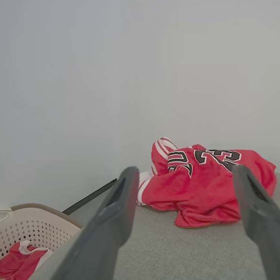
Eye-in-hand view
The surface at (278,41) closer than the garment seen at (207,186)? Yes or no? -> no
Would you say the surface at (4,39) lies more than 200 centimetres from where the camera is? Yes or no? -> no
